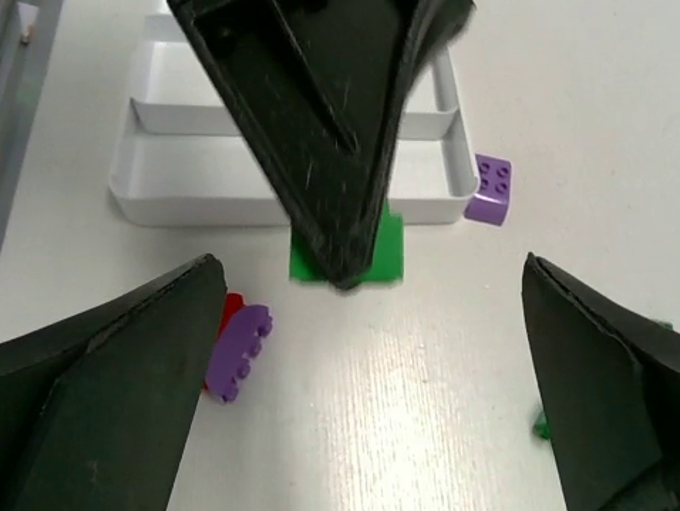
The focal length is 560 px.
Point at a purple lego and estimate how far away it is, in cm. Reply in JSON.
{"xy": [488, 207], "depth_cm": 45.6}
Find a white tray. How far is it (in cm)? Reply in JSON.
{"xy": [175, 98], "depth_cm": 47.1}
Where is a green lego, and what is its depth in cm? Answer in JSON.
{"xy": [387, 269], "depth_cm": 15.3}
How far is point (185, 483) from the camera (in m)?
0.34
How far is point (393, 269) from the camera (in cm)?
15.4
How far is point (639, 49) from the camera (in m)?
0.61
